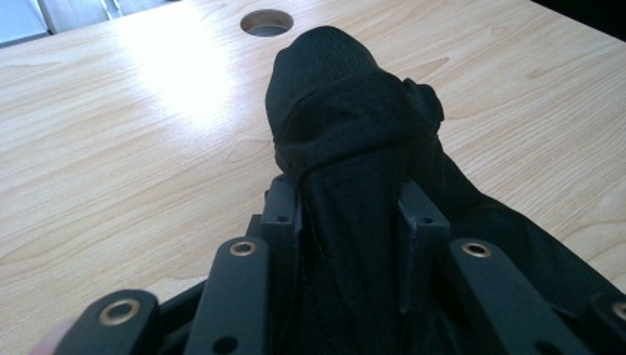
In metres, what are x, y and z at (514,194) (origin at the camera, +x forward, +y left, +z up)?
(0.189, -0.119, -0.010)

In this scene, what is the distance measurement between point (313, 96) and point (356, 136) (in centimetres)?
1.8

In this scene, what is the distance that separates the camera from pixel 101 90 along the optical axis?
0.240m

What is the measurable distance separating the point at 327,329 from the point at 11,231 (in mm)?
188

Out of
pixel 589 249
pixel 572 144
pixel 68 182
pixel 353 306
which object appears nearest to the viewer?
pixel 353 306

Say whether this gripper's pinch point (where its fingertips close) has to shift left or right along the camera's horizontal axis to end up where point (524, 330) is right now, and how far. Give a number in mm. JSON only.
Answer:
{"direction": "right", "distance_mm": 24}

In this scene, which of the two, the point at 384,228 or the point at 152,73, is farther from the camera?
the point at 152,73

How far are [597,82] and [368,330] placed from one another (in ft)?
0.961

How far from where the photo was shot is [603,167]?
201 millimetres

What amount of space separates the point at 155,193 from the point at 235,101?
88 millimetres

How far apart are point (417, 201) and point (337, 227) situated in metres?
0.023

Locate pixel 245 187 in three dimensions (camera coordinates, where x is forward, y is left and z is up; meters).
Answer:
(0.190, 0.040, -0.005)

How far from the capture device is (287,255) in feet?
0.260

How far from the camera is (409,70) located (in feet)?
0.848

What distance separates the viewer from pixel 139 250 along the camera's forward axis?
0.542ft

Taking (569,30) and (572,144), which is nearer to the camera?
(572,144)

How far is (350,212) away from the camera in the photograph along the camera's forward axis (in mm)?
88

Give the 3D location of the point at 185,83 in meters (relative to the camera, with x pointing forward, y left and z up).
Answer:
(0.247, 0.099, 0.073)

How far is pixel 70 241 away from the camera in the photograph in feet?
0.551

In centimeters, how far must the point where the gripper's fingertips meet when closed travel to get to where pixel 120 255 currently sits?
12.4

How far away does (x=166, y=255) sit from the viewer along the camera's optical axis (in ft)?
0.539

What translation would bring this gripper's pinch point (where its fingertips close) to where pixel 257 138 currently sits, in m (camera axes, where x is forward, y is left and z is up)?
(0.100, 0.046, 0.034)

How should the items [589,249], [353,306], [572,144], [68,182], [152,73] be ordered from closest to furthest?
1. [353,306]
2. [589,249]
3. [68,182]
4. [572,144]
5. [152,73]

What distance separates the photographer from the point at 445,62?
0.265 meters

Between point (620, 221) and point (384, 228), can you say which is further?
point (620, 221)

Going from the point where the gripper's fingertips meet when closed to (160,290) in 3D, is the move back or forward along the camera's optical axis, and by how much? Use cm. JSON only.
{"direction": "forward", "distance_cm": 4.0}

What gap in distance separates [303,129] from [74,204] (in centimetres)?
16.0
